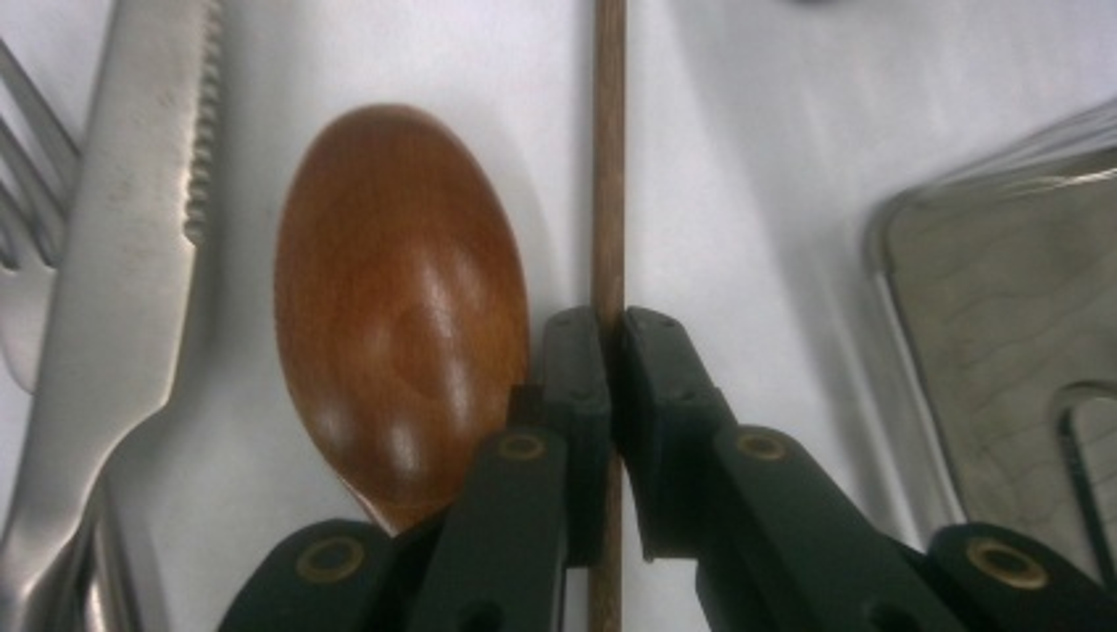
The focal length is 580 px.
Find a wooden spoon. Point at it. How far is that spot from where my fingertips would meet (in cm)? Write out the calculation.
Where the fingertips would meet: pixel (603, 350), depth ≈ 11.2 cm
Wooden spoon: pixel (401, 304), depth ≈ 8.7 cm
Forward = object depth − fingertip depth = 8.7 − 11.2 = -2.5 cm
Right of the fingertips ≈ -3.3 cm
Down from the fingertips ≈ -0.8 cm
Total distance = √(forward² + right² + down²) = √((-2.5)² + (-3.3)² + (-0.8)²) = 4.2 cm
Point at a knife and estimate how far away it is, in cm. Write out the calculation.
Pixel: (138, 217)
Edges: (54, 304), (183, 331)
Apparent size = √((183 − 54)² + (331 − 304)²) = 132 px
Physical size ≈ 2.0 cm
Depth = focal length × physical size / apparent size = 580 × 2.0 / 132 = 8.8 cm
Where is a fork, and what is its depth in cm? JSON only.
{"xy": [32, 204], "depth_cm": 9.5}
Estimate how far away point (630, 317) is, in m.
0.094
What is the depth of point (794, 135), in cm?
11.7
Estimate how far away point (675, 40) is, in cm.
11.2
